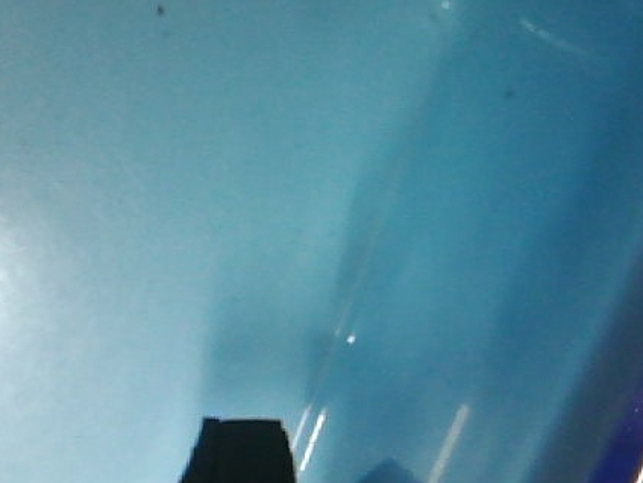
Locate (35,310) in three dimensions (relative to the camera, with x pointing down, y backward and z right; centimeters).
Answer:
(1.2, -12.9, -4.8)

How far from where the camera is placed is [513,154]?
0.323ft

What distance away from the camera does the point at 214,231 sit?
5.08 inches

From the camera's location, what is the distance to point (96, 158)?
0.124m

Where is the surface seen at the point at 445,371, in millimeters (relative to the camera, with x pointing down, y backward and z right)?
(16, -95, 16)

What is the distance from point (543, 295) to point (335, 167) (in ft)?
0.187

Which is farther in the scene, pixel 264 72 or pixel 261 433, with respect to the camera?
pixel 264 72

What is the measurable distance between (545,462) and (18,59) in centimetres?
9.6

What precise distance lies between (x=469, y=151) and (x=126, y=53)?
55mm

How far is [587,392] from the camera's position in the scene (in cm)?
7.5

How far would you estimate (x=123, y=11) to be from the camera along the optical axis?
11.8 cm

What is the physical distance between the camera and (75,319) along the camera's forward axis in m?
0.130

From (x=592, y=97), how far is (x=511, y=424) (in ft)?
0.131

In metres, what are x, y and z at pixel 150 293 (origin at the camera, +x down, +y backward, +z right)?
(0.009, -0.130, -0.029)

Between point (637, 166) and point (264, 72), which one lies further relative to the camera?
point (264, 72)

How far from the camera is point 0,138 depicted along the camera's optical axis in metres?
0.121

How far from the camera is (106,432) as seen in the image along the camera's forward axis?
0.136 m

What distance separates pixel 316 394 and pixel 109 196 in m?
0.050

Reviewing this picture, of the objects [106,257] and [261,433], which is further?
[106,257]

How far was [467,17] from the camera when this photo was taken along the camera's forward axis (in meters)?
0.122

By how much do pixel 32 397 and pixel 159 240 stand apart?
3.6cm
